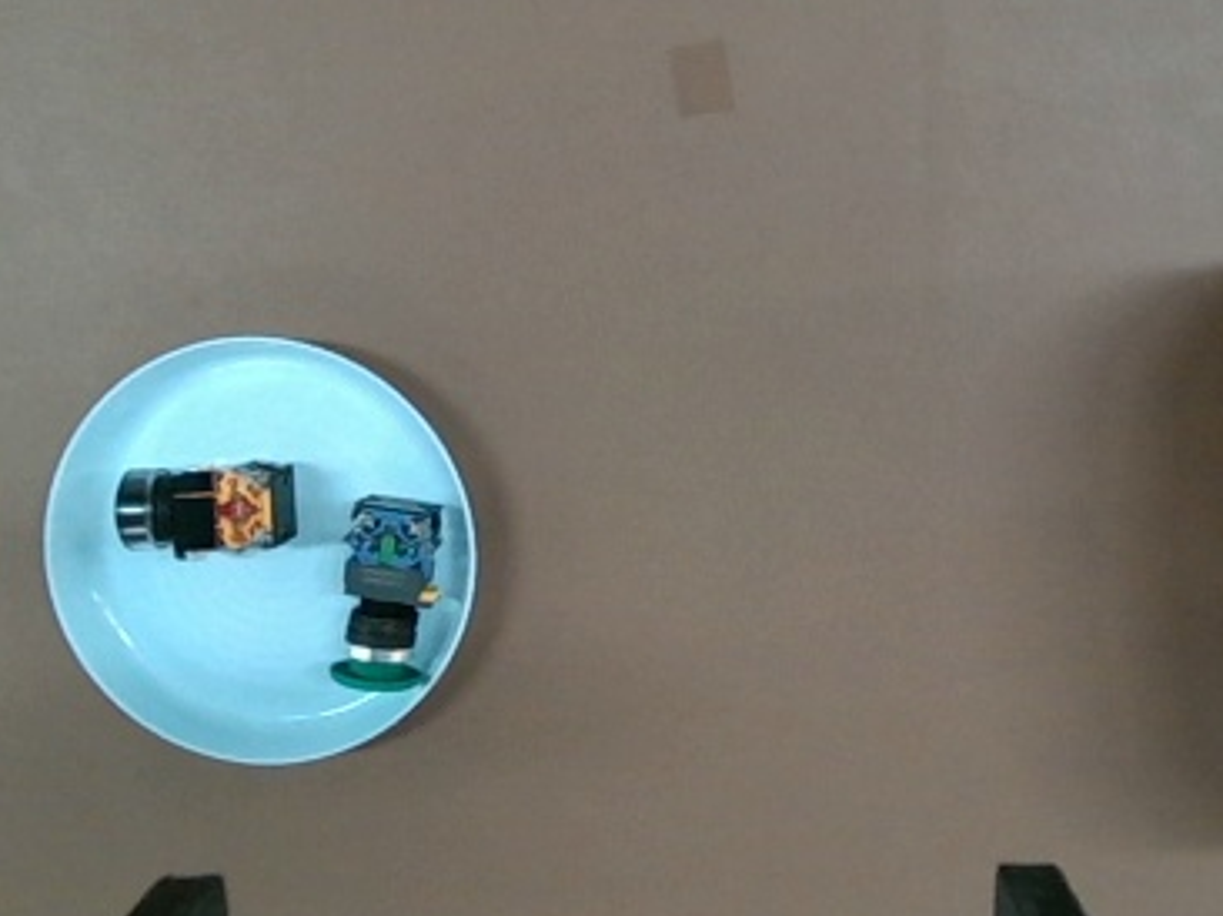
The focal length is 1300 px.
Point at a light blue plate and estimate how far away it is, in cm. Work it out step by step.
Location: (212, 650)
Endpoints: (45, 551), (472, 551)
Size in pixels = 472 - 45 = 427 px
True size ~ 18.5 cm
Distance from the camera = focal length * true size / size in pixels = 1300 * 18.5 / 427 = 56.3 cm
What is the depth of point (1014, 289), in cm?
54.7
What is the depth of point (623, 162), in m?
0.547
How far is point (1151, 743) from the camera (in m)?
0.563
